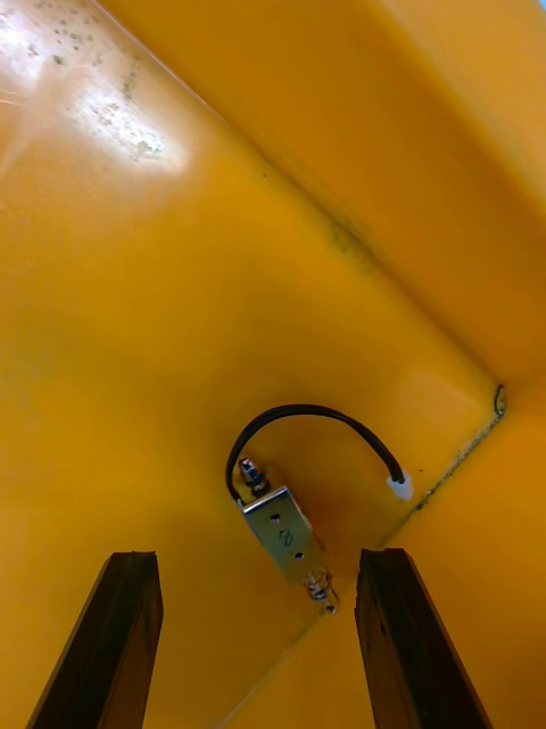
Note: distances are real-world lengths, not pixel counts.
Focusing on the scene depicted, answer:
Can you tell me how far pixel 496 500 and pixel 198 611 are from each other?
98 mm

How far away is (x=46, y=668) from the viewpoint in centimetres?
13.7

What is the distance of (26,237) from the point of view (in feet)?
0.355

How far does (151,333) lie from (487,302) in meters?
0.086

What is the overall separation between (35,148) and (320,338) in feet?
0.283

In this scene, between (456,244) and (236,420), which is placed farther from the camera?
(236,420)

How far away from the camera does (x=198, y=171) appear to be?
0.112 m

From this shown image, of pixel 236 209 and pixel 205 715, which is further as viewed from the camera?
pixel 205 715

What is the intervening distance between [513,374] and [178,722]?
0.160 m

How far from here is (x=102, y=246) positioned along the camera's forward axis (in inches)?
4.41

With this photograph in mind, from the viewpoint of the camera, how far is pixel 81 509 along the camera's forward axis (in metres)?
0.127

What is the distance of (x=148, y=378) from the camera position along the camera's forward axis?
0.400ft

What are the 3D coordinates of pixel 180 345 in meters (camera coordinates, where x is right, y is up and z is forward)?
(-0.022, 0.002, 0.121)

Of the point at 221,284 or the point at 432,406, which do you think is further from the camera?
the point at 432,406

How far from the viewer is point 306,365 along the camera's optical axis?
12.9 cm

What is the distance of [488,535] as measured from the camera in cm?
12.5

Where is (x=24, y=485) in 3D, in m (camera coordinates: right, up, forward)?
(-0.065, -0.036, 0.122)
